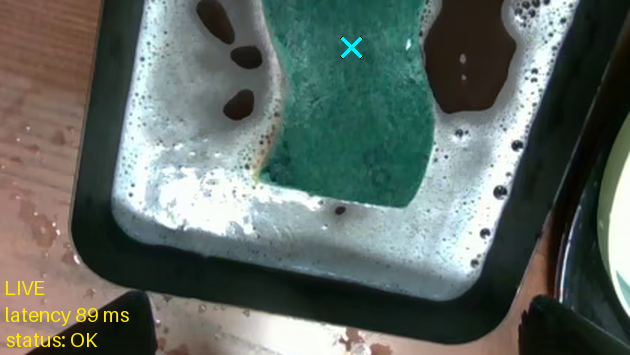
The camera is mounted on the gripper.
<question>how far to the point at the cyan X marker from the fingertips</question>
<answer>about 5.4 inches</answer>
